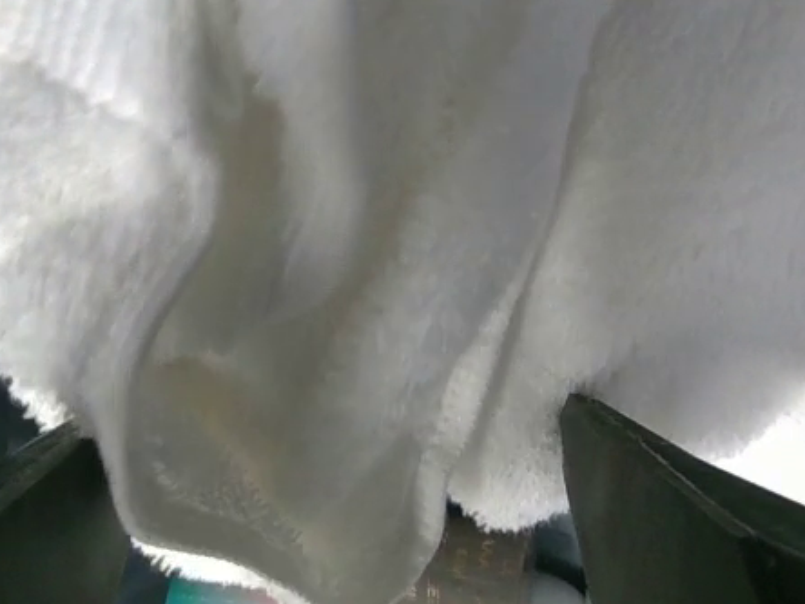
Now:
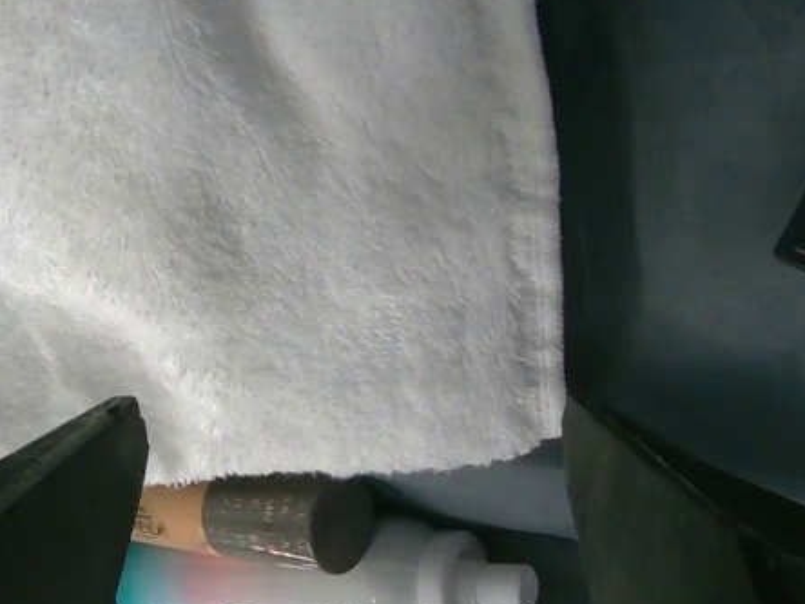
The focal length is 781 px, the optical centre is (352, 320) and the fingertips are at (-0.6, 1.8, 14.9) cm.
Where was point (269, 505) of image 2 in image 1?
[461, 560]
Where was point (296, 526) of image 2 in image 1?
[495, 583]
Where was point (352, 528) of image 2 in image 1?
[524, 591]
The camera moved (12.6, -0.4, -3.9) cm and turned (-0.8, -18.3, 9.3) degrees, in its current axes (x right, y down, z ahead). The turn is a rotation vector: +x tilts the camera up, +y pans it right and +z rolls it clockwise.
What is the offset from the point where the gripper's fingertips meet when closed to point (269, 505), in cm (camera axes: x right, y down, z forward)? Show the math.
In image 1: (461, 560)
Lens distortion: small
With the camera's turn undone = (461, 560) rotated by (0.8, 18.3, -9.3) degrees = (778, 530)
Parallax in x = 778 - 269 = 509 px
Pixels from centre = 778 - 352 = 426 px
Depth = (focal length · move right - pixels from centre · move ahead) / parallax = (781 · 12.6 - 426 · (-3.9)) / 509 = (9840.6 - (-1661.4)) / 509 = 11502 / 509 = 22.6 cm
Right of the camera = (x - centre x) · depth / focal length = (269 - 352) · 22.6 / 781 = -2.4 cm
Down from the camera = (y - centre y) · depth / focal length = (505 - 320) · 22.6 / 781 = 5.4 cm
From the fingertips = (right, down, depth) - fingertips = (-2.4, 5.4, 22.6) - (-0.6, 1.8, 14.9) = (-1.8, 3.6, 7.7) cm
Between the fingers? no
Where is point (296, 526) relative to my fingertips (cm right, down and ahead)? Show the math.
In image 1: (495, 583)
Lens distortion: small
With the camera's turn undone = (495, 583) rotated by (0.8, 18.3, -9.3) degrees = (824, 552)
Parallax in x = 824 - 296 = 528 px
Pixels from centre = 824 - 352 = 472 px
Depth = (focal length · move right - pixels from centre · move ahead) / parallax = (781 · 12.6 - 472 · (-3.9)) / 528 = (9840.6 - (-1840.8)) / 528 = 11681.4 / 528 = 22.1 cm
Right of the camera = (x - centre x) · depth / focal length = (296 - 352) · 22.1 / 781 = -1.6 cm
Down from the camera = (y - centre y) · depth / focal length = (526 - 320) · 22.1 / 781 = 5.8 cm
From the fingertips = (right, down, depth) - fingertips = (-1.6, 5.8, 22.1) - (-0.6, 1.8, 14.9) = (-1.0, 4.0, 7.2) cm
Between the fingers? no
